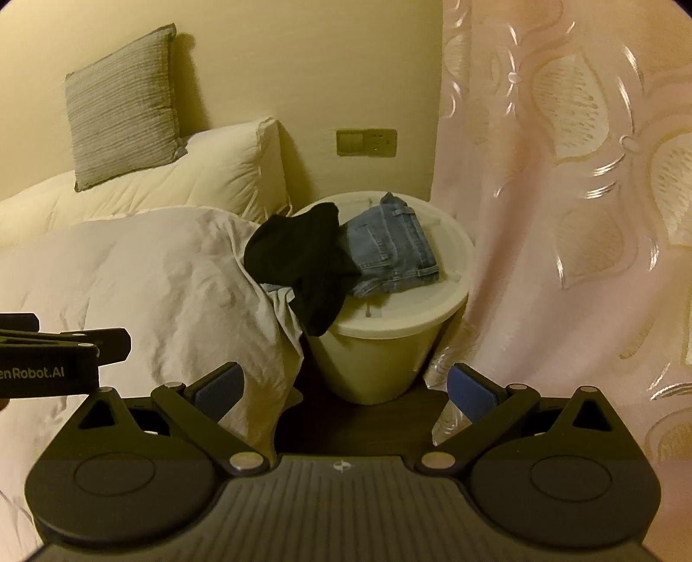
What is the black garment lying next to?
folded blue denim

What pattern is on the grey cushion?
thin stripes

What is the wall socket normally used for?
plugging in electrical devices

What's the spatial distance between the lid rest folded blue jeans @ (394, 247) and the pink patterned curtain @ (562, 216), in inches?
14.0 in.

